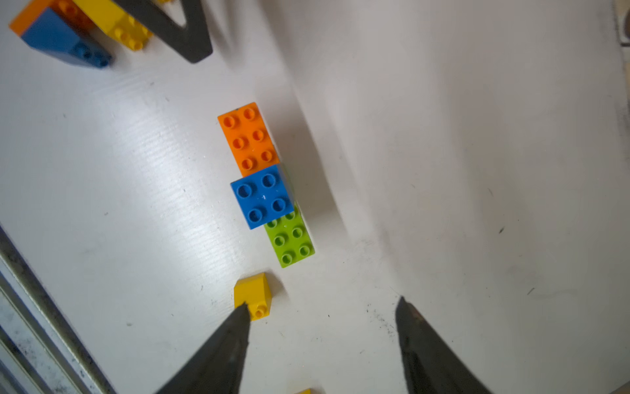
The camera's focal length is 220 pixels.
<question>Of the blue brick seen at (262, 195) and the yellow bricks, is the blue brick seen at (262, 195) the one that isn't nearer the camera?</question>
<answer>no</answer>
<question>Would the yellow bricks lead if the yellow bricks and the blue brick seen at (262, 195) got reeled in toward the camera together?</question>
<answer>no</answer>
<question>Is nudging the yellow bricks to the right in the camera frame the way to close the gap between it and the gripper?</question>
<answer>yes</answer>
